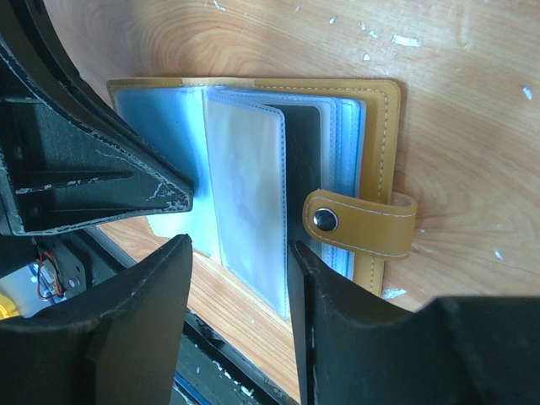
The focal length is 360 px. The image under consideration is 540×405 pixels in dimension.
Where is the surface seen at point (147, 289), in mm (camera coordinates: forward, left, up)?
(91, 31, -22)

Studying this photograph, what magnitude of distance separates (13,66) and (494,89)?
16.0cm

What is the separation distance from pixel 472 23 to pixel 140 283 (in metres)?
0.119

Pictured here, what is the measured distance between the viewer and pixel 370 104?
12.8 cm

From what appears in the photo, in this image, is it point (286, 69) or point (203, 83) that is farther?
point (203, 83)

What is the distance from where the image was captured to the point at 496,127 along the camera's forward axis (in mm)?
114

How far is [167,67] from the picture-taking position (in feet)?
0.593

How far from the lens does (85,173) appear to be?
0.162 m

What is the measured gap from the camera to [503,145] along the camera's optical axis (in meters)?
0.115

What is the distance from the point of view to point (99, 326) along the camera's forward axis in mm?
63

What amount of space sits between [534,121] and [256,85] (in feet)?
0.317

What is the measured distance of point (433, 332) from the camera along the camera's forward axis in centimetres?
3.9

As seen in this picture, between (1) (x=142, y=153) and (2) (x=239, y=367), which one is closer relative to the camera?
(1) (x=142, y=153)

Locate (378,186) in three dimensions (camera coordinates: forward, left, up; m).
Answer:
(0.136, -0.040, 0.006)

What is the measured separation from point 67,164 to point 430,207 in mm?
154

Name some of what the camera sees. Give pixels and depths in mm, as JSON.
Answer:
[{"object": "dark grey credit card", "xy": [305, 152], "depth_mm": 140}]

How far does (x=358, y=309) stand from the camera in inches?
2.99

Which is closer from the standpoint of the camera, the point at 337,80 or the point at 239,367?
the point at 337,80
